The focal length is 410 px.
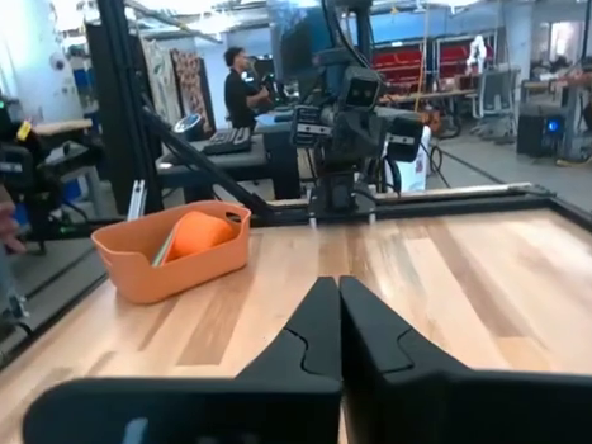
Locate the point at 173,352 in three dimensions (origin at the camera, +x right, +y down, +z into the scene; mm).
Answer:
(-128, 136, 424)

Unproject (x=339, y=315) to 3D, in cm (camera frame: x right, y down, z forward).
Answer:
(0.9, 1.9, 8.5)

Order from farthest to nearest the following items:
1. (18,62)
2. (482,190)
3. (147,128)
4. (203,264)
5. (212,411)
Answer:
1. (18,62)
2. (482,190)
3. (147,128)
4. (203,264)
5. (212,411)

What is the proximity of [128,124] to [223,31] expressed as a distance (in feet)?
13.519

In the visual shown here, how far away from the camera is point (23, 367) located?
1.373ft

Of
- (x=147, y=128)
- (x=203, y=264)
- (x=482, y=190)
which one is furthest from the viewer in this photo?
(x=482, y=190)

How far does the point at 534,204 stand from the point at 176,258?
628 mm

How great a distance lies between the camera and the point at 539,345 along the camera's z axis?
1.253 feet

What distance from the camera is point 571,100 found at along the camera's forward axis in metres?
4.453

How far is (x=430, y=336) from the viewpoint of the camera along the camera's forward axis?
0.413 m

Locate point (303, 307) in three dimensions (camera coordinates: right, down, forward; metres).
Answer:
(0.002, 0.018, 0.086)

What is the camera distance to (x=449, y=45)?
4.787 metres

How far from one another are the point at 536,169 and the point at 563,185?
23.73 inches

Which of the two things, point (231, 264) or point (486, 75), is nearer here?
point (231, 264)

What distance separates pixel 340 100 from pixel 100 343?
444 millimetres

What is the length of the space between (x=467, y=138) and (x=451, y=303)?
512.6 cm

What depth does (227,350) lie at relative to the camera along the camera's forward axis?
0.419 meters

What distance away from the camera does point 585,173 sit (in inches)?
156.29

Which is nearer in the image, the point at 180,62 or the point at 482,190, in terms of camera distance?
the point at 482,190

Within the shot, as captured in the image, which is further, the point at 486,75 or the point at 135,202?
the point at 486,75

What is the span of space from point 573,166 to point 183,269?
15.623 ft

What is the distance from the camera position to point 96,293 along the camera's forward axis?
0.572 meters

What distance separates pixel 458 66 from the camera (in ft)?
15.851
